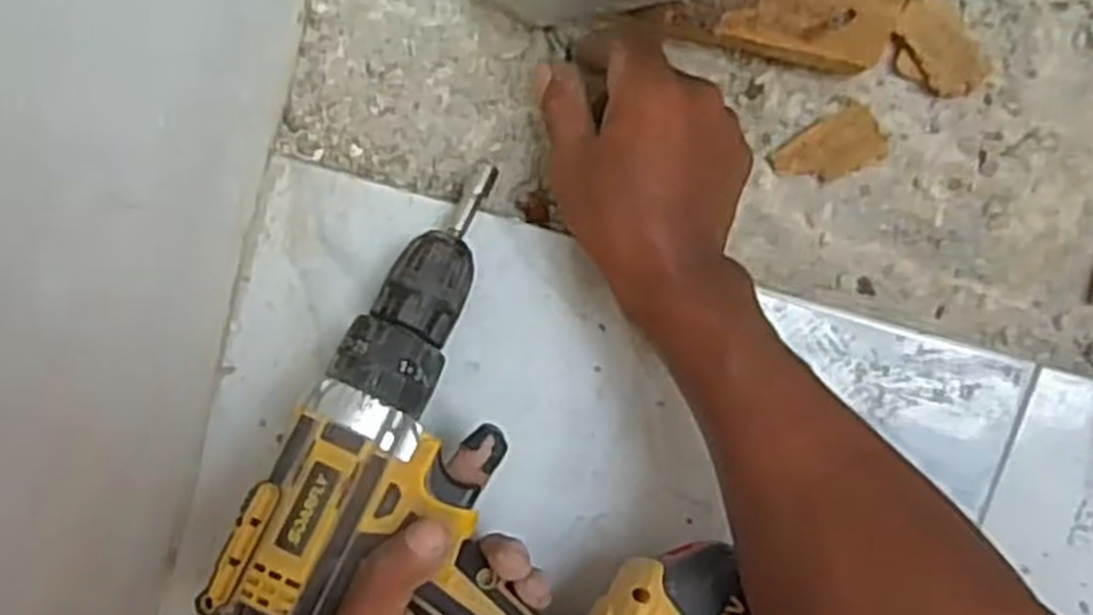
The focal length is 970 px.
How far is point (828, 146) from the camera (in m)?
0.457
